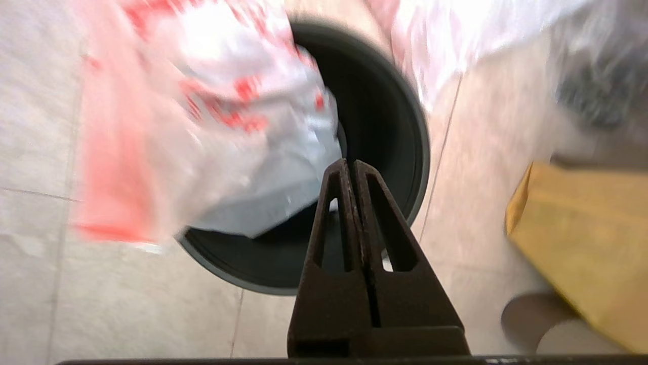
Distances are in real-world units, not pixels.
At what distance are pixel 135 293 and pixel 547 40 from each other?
85.3 cm

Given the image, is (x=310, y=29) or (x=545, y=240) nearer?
(x=310, y=29)

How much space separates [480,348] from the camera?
660 millimetres

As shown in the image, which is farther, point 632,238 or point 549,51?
point 549,51

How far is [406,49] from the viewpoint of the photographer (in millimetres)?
509

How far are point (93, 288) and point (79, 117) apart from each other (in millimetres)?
288

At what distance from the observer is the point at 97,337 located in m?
0.572

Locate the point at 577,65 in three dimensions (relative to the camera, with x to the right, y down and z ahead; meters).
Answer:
(0.431, -0.199, 0.550)

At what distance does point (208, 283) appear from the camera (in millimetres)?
578

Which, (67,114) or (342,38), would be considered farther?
(67,114)

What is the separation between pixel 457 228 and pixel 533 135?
222 mm

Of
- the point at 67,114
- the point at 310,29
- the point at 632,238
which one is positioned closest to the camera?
the point at 310,29

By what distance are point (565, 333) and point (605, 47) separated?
0.461 m

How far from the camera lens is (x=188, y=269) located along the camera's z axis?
0.571 metres

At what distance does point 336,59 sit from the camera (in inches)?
12.00

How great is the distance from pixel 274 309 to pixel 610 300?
0.528m

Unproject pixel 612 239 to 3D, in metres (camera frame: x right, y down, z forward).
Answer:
(0.405, 0.080, 0.453)

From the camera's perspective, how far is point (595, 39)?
0.515 meters

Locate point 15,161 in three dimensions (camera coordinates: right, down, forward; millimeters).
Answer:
(-488, -33, 517)

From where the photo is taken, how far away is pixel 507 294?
2.123 feet

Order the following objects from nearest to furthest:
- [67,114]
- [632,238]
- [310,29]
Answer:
[310,29]
[632,238]
[67,114]

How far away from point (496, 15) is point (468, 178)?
0.881 ft

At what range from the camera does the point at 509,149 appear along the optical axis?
601 mm
